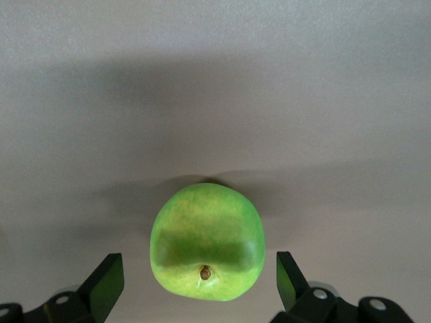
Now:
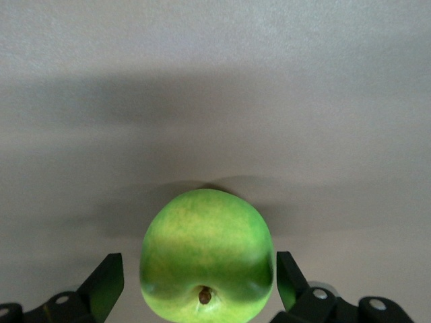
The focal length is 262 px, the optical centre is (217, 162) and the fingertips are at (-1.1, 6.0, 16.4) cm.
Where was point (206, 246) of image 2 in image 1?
[206, 233]
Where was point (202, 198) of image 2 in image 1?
[202, 192]
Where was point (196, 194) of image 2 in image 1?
[197, 188]
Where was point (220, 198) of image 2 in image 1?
[218, 192]
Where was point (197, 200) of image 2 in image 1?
[198, 193]
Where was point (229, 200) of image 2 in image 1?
[225, 193]
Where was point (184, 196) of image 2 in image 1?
[187, 190]
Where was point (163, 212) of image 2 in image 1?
[169, 204]
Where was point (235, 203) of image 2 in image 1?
[230, 195]
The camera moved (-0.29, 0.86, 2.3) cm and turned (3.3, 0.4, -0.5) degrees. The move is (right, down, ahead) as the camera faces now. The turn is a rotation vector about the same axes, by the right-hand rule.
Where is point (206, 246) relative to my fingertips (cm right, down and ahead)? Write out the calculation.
Same point in image 1: (206, 233)
Lens distortion: small
With the camera's turn undone = (206, 233) rotated by (-3.3, -0.4, 0.5) degrees = (203, 249)
Shift in x = 203 - 206 = -3 px, too small to triangulate
Depth by eye ≈ 12.7 cm
Right of the camera = (x - centre x) × depth / focal length = (206 - 217) × 12.7 / 262 = -0.5 cm
Down from the camera = (y - centre y) × depth / focal length = (246 - 162) × 12.7 / 262 = 4.1 cm
Offset = (right, down, depth) - fingertips = (-0.5, 4.1, 12.7) - (-1.1, 6.0, 16.4) = (0.6, -1.9, -3.7) cm
Would closing now pinch that exact spot? no
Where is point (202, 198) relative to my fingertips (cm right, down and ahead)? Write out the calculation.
Same point in image 1: (202, 192)
Lens distortion: small
With the camera's turn undone = (202, 192) rotated by (-3.3, -0.4, 0.5) degrees = (200, 207)
Shift in y = 207 - 198 = 9 px, too small to triangulate
Depth by eye ≈ 14.9 cm
Right of the camera = (x - centre x) × depth / focal length = (202 - 217) × 14.9 / 262 = -0.9 cm
Down from the camera = (y - centre y) × depth / focal length = (198 - 162) × 14.9 / 262 = 2.0 cm
Offset = (right, down, depth) - fingertips = (-0.9, 2.0, 14.9) - (-1.1, 6.0, 16.4) = (0.2, -4.0, -1.5) cm
Would closing now pinch that exact spot? no
